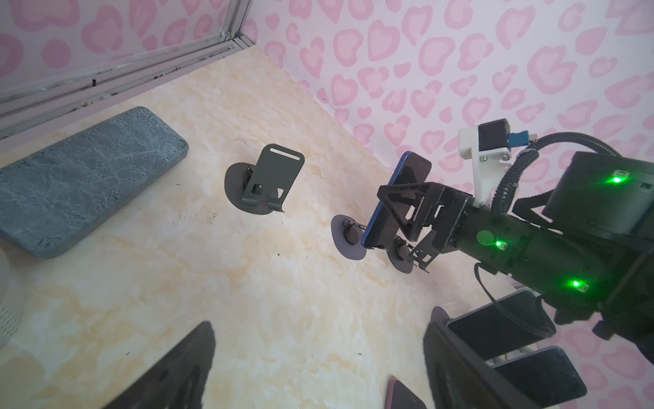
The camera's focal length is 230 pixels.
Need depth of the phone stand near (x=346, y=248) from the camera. 39.9 centimetres
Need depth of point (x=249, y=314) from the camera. 25.8 centimetres
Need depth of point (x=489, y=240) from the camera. 23.7 centimetres
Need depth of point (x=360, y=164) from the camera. 57.5 centimetres
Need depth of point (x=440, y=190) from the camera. 23.5 centimetres
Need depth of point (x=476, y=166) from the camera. 25.7 centimetres
